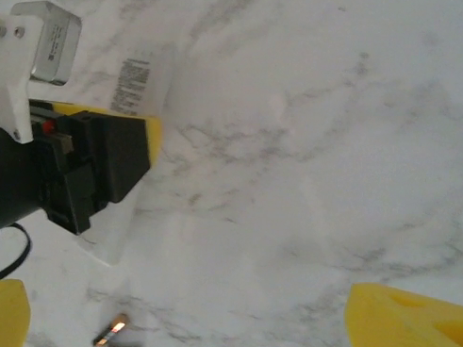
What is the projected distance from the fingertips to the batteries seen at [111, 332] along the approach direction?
15.7 centimeters in the pointing direction.
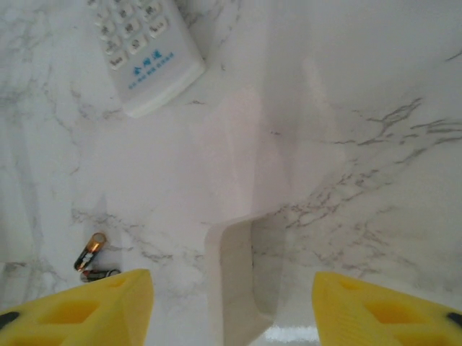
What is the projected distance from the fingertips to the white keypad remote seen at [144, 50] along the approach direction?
8.5 centimeters in the pointing direction.
